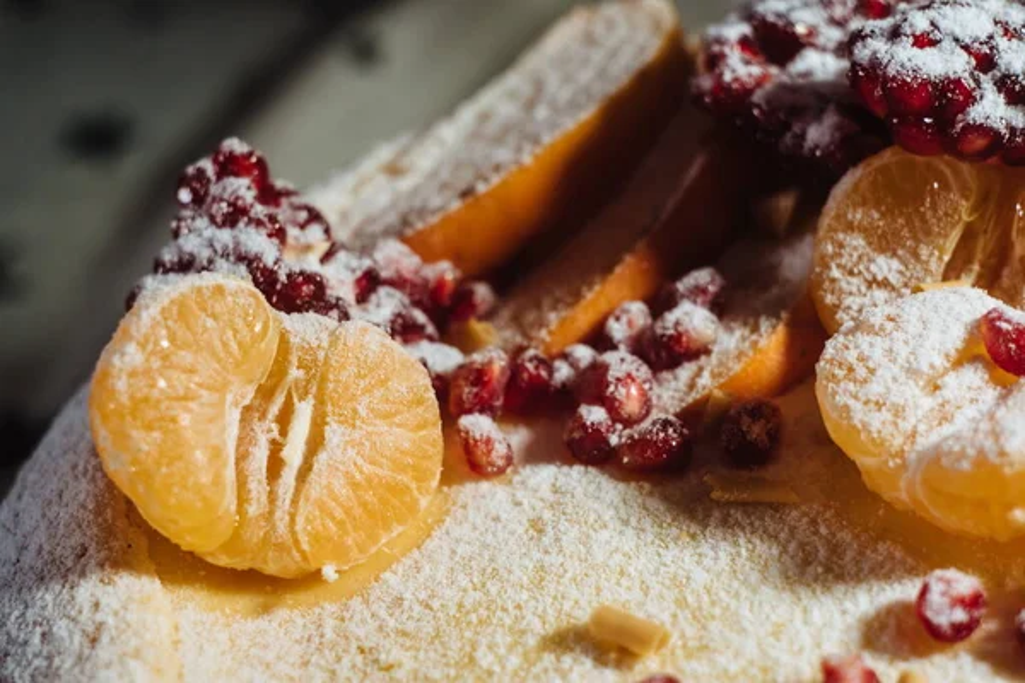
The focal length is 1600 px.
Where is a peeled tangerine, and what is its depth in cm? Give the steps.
Position in the image: (263, 429)
Endpoints: (99, 367), (431, 490)
Span in pixels = sqrt((431 - 99)**2 + (490 - 367)**2) = 354 px
Physical span ~ 4.3 cm
Depth = focal length * physical span / span in pixels = 1600 * 4.3 / 354 = 19.4 cm
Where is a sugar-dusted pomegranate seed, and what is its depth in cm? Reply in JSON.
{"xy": [950, 605], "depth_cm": 18.4}
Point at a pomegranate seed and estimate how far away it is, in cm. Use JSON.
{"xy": [656, 444], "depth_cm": 21.1}
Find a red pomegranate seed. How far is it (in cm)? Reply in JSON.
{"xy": [617, 386], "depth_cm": 21.8}
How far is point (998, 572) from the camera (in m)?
0.19
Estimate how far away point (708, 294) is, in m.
0.23
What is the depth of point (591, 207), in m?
0.26
